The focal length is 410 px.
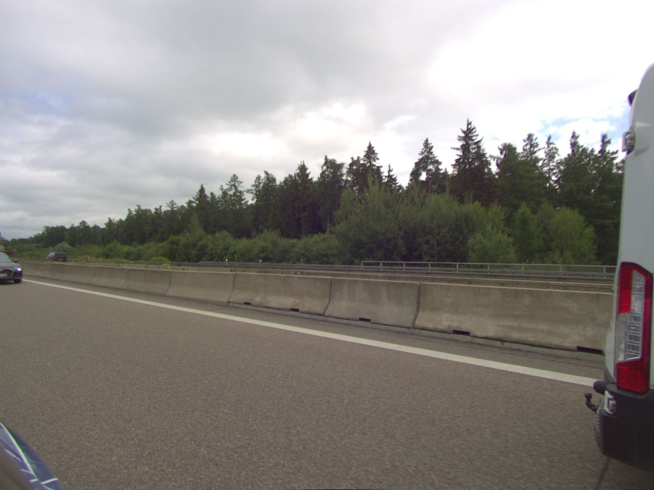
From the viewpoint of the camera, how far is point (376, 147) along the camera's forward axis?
9.98 ft

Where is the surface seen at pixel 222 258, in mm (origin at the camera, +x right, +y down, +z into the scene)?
(-20232, 2488, 80121)

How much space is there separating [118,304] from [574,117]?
1237cm

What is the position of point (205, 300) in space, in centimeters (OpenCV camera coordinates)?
(-337, 151, 1144)

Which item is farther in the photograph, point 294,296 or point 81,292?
point 81,292

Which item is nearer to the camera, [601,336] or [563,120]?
[601,336]

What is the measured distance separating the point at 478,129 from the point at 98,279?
18745mm

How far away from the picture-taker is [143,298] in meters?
13.4

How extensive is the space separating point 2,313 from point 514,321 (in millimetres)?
12512

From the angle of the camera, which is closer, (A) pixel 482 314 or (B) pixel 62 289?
(A) pixel 482 314

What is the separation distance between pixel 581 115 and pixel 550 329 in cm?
113

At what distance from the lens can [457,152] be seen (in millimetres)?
2602

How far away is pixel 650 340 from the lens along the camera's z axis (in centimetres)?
191

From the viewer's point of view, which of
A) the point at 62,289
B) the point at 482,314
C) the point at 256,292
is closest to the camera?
the point at 482,314

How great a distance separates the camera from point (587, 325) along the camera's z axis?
2084 mm

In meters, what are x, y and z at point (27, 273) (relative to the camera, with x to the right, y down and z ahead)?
(-18.81, 1.75, 26.21)

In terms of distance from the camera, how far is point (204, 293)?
11.8 meters

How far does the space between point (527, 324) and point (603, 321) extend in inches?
14.6

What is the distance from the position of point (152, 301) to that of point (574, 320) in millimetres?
12211

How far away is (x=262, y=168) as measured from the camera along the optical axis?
13.3ft

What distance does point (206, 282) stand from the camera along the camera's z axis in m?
11.8

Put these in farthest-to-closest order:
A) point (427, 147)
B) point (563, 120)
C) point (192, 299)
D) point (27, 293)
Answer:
1. point (27, 293)
2. point (192, 299)
3. point (427, 147)
4. point (563, 120)

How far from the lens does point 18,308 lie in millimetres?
11379
